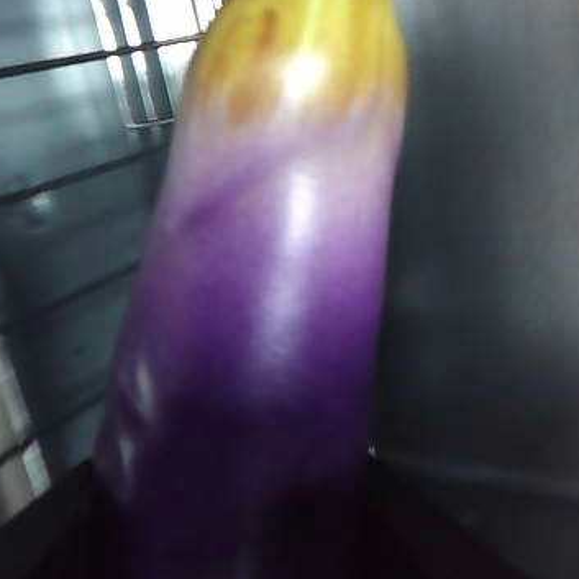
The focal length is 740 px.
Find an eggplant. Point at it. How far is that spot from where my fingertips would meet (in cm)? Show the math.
Where the fingertips would meet: at (228, 482), depth ≈ 12.3 cm
Eggplant: at (251, 407), depth ≈ 9.8 cm
Ahead = object depth - fingertip depth = 9.8 - 12.3 = -2.5 cm
Right of the fingertips ≈ 0.3 cm
Down from the fingertips ≈ -1.6 cm
Total distance = √(ahead² + right² + down²) = √((-2.5)² + 0.3² + (-1.6)²) = 3.0 cm
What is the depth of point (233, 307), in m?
0.099
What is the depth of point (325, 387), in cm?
10.0
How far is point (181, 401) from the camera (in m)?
0.100
